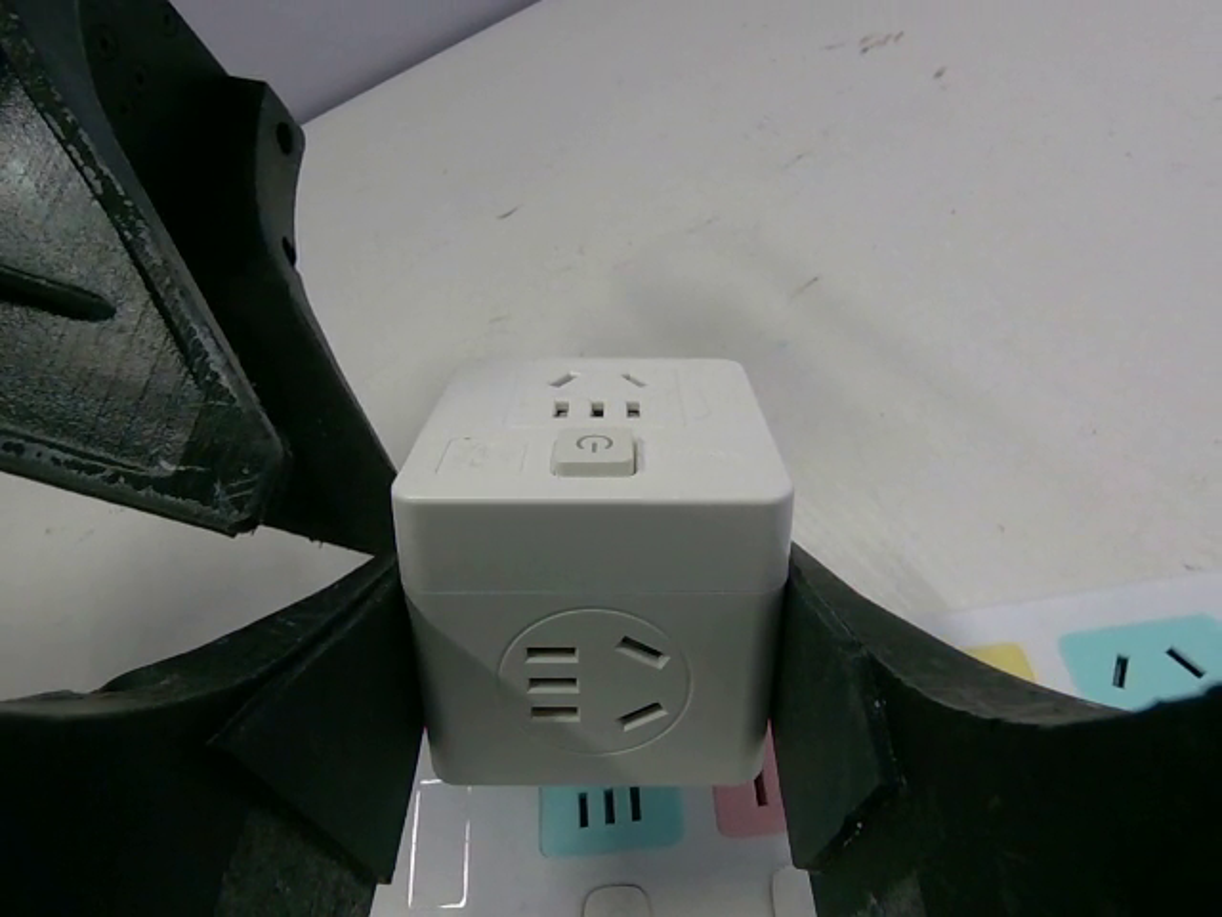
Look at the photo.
Operator: Were the two exactly the same model, which would appear tinier in this gripper's view, the power strip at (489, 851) or the white cube plug adapter?
[A] the white cube plug adapter
[B] the power strip
Robot: B
Operator: If a flash went off at the camera, which object would its light reach first, the white cube plug adapter or the power strip?
[A] the power strip
[B] the white cube plug adapter
Robot: B
Operator: Reading the picture upward from its lower edge, which comes last, the white cube plug adapter or the power strip?
[A] the power strip
[B] the white cube plug adapter
Robot: B
